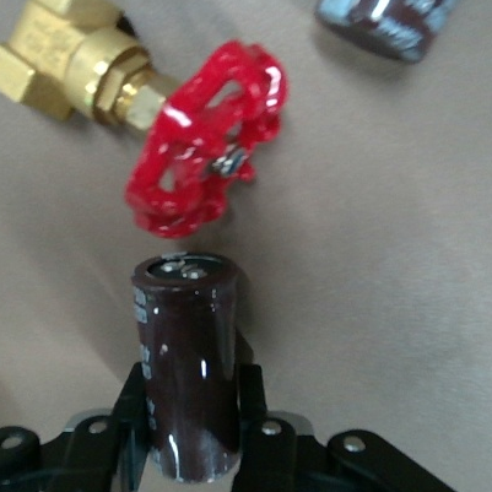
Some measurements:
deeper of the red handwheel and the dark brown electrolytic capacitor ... dark brown electrolytic capacitor
